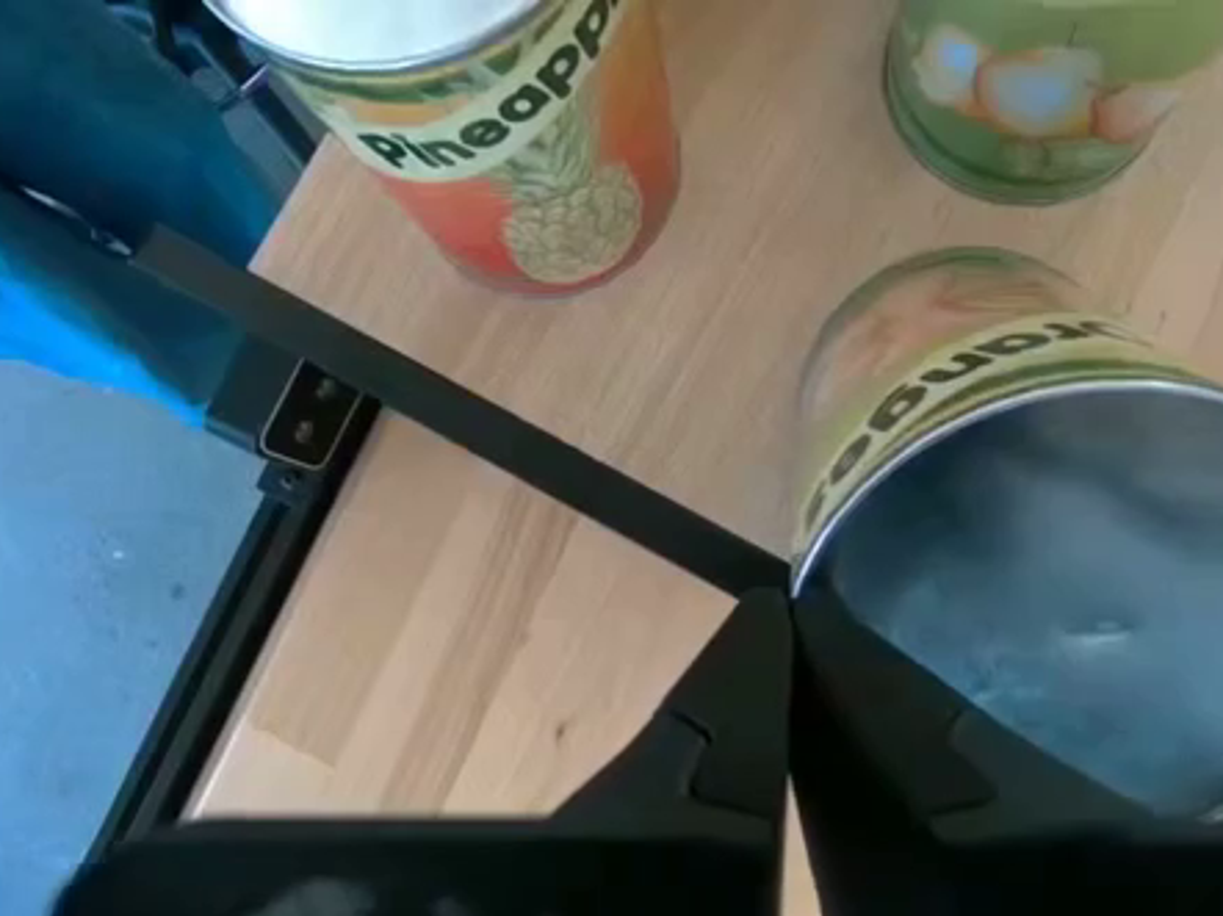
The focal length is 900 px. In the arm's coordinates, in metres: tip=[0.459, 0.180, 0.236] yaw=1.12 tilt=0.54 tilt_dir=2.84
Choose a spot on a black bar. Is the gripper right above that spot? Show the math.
Black bar: at (552, 466)
Where the gripper would land: (767, 654)
Error right in the picture ≈ -0.043 m
Error up in the picture ≈ 0.037 m
Picture right, in the arm's axes = (cos(yaw), sin(yaw)) = (cos(1.12), sin(1.12)) = (0.436, 0.900)
Picture up, in the arm's axes = (-sin(yaw), cos(yaw)) = (-0.900, 0.436)
Move = error right * picture right + error up * picture up = -0.043 * (0.436, 0.900) + 0.037 * (-0.900, 0.436) = (-0.052, -0.023) m
Goal = tip + move = (0.459, 0.180) + (-0.052, -0.023) = (0.407, 0.157) m
Distance to move = sqrt((-0.052)^2 + (-0.023)^2) = 0.057 m
Lined up (within 0.02 m)? 0.057 >= 0.02, so no
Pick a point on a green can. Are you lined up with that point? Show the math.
Green can: at (1036, 84)
Where the gripper would land: (767, 654)
Error right in the picture ≈ 0.051 m
Error up in the picture ≈ 0.105 m
Picture right, in the arm's axes = (cos(yaw), sin(yaw)) = (cos(1.12), sin(1.12)) = (0.436, 0.900)
Picture up, in the arm's axes = (-sin(yaw), cos(yaw)) = (-0.900, 0.436)
Move = error right * picture right + error up * picture up = 0.051 * (0.436, 0.900) + 0.105 * (-0.900, 0.436) = (-0.072, 0.092) m
Goal = tip + move = (0.459, 0.180) + (-0.072, 0.092) = (0.387, 0.272) m
Distance to move = sqrt((-0.072)^2 + 0.092^2) = 0.117 m
Lined up (within 0.02 m)? 0.117 >= 0.02, so no
